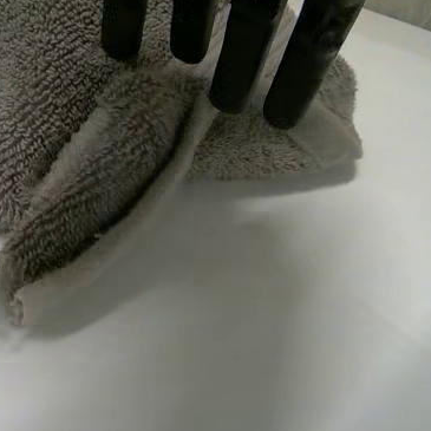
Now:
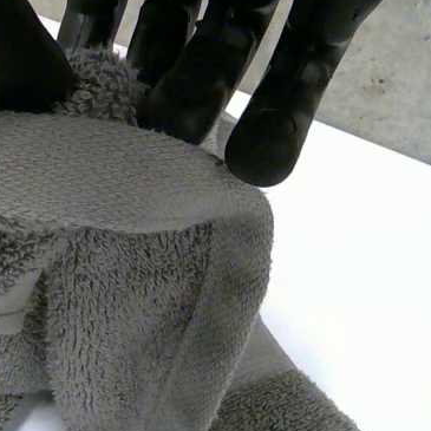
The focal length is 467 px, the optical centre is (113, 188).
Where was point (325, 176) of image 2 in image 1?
out of view
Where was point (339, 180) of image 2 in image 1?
out of view
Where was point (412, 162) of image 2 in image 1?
out of view
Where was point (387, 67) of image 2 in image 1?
out of view
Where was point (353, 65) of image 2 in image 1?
out of view
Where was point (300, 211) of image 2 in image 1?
out of view
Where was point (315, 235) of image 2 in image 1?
out of view
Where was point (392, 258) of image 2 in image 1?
out of view
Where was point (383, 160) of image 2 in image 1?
out of view
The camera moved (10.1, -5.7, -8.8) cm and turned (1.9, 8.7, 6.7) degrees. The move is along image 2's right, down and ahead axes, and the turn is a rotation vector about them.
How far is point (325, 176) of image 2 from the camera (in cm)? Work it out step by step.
In image 1: out of view, so can't triangulate
Estimated depth ~ 52.7 cm
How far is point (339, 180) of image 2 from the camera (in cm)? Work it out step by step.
In image 1: out of view, so can't triangulate
Estimated depth ~ 52.7 cm
